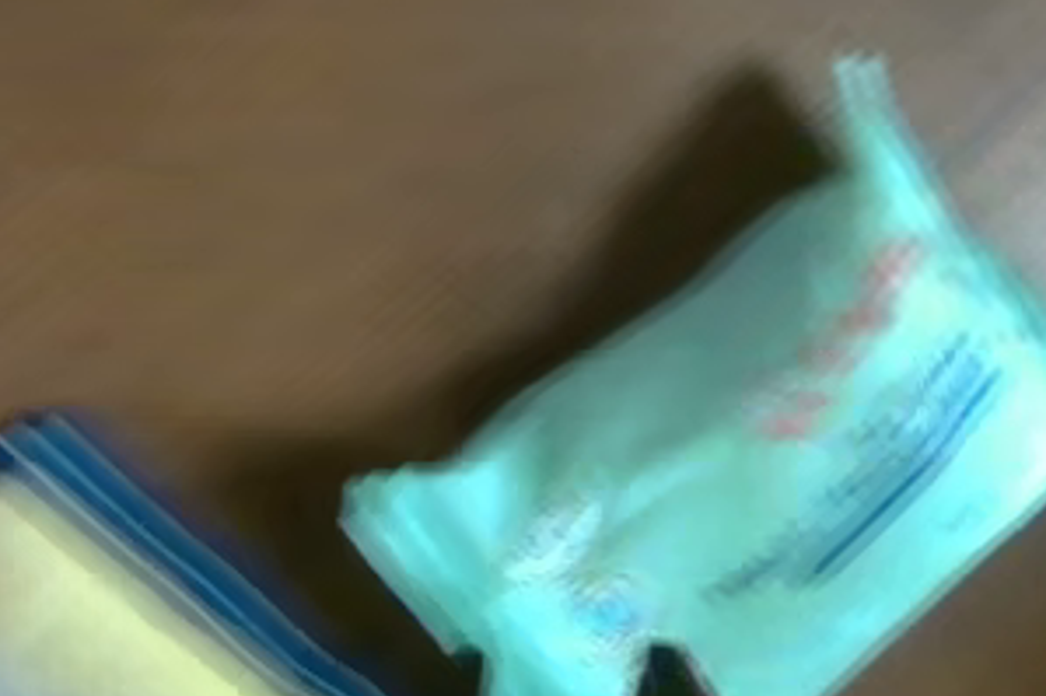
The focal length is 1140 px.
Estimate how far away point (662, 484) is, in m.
0.167
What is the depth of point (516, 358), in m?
0.201
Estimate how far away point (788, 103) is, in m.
0.214
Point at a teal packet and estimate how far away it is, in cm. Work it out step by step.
Location: (732, 494)
Endpoints: (626, 330), (891, 637)
Size in the image = √((891 − 626)² + (637 − 330)²) = 406 px
True size ≈ 6.6 cm
Distance from the camera = focal length × true size / size in the image = 1140 × 6.6 / 406 = 18.5 cm
